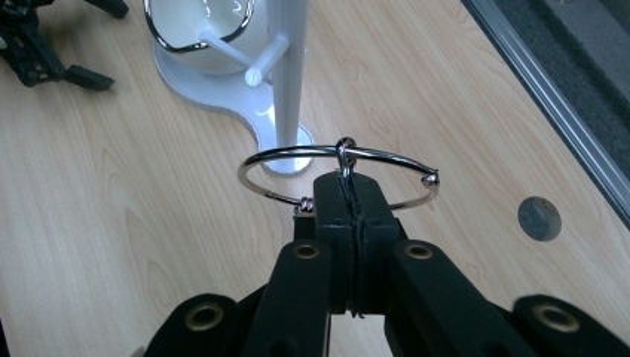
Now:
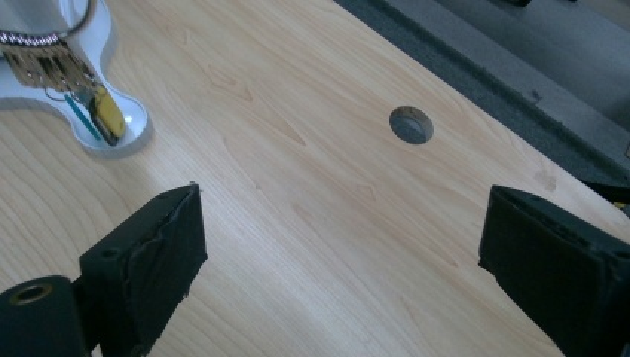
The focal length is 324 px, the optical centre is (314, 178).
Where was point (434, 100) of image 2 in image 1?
[573, 199]
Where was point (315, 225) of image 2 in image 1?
hidden
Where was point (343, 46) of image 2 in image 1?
[499, 117]
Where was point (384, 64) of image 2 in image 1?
[533, 146]
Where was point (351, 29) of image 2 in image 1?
[513, 98]
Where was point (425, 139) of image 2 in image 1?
[548, 236]
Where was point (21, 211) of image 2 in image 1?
[212, 201]
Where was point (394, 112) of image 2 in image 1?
[526, 199]
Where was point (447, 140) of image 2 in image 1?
[571, 245]
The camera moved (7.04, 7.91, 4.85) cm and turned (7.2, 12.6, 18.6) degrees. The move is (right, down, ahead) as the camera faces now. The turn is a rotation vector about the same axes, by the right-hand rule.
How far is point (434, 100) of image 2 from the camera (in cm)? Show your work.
In image 1: (573, 199)
Lens distortion: small
Without the rotation = (573, 199) rotated by (-7.2, -12.6, -18.6) degrees = (474, 172)
Shift in y = 172 - 100 = 72 px
Pixels from centre = 172 - 178 = -6 px
Depth = (focal length * move down - pixels from centre * move ahead) / shift = (324 * 7.91 - (-6) * 4.85) / 72 = (2562.84 - (-29.1)) / 72 = 2591.94 / 72 = 36.0 cm
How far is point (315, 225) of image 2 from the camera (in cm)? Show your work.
In image 1: hidden, so can't triangulate
Depth by eye ≈ 27.8 cm
